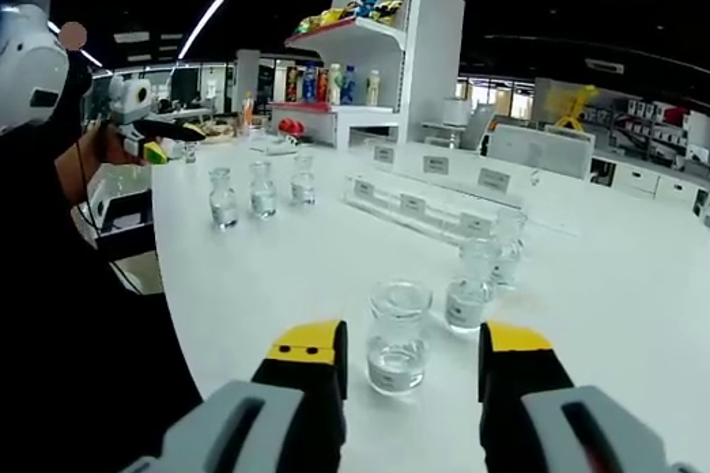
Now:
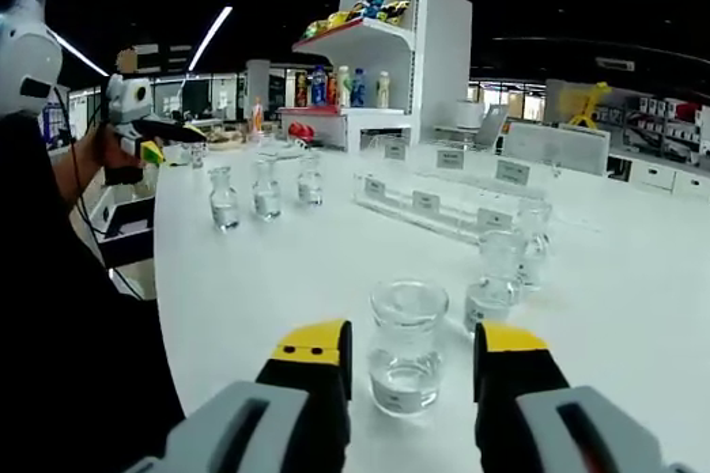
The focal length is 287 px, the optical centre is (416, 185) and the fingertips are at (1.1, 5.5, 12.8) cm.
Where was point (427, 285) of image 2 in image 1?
[417, 285]
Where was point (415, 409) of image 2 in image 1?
[404, 388]
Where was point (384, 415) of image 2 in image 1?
[378, 393]
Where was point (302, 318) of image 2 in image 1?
[298, 316]
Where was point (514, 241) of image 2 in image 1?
[489, 249]
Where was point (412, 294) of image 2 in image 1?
[404, 293]
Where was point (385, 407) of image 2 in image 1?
[379, 386]
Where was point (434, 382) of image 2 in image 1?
[420, 365]
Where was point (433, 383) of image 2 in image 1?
[419, 366]
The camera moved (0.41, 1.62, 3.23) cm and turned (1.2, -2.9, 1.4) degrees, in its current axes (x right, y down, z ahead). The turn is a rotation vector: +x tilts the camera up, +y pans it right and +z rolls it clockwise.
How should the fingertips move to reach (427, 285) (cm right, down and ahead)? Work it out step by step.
In image 1: (417, 285)
Lens distortion: small
Corrected for the turn = (417, 285) rotated by (-1.2, 2.9, -1.4) degrees = (434, 292)
Disparity in x = 434 - 427 = 7 px, too small to triangulate
Depth ~ 14.2 cm
Right of the camera ~ 0.6 cm
Down from the camera ~ 5.2 cm
From the fingertips = (right, down, depth) - fingertips = (0.6, 5.2, 14.2) - (1.1, 5.5, 12.8) = (-0.5, -0.3, 1.4) cm
Between the fingers? maybe
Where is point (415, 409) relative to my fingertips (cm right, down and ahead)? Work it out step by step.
In image 1: (404, 388)
Lens distortion: too large to triangulate
Depth ~ 13.6 cm
Right of the camera ~ -0.1 cm
Down from the camera ~ 13.8 cm
From the fingertips = (right, down, depth) - fingertips = (-0.1, 13.8, 13.6) - (1.1, 5.5, 12.8) = (-1.2, 8.3, 0.8) cm
Between the fingers? no
